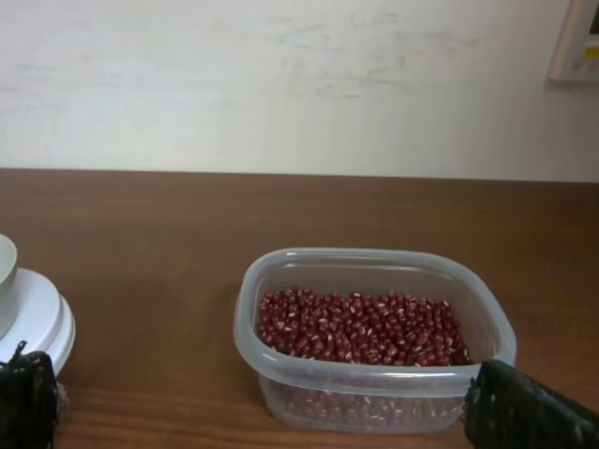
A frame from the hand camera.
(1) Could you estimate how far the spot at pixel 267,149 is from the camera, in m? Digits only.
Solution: 0.610
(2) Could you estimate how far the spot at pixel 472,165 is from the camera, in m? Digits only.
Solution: 0.626
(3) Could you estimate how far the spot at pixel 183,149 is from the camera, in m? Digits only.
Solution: 0.607
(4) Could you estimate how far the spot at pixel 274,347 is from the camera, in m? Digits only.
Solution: 0.267
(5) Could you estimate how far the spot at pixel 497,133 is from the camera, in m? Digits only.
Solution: 0.603
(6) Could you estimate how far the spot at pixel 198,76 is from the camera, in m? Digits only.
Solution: 0.559
